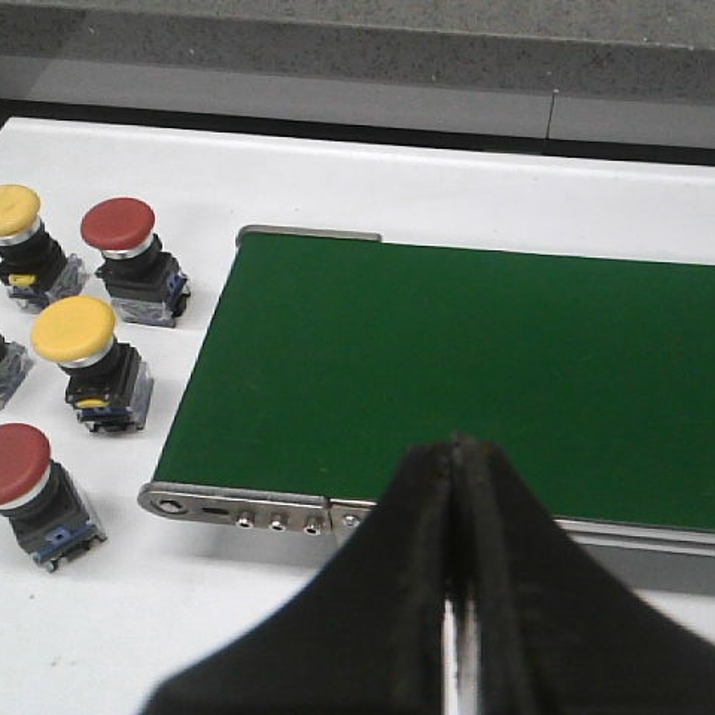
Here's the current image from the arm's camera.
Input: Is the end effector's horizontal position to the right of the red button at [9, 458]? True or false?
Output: true
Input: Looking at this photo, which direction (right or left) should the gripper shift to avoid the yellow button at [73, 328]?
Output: right
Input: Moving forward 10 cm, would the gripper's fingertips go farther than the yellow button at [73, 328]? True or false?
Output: false
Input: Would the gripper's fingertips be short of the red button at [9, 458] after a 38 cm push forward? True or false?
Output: false
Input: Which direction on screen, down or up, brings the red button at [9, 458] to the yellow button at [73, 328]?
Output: up
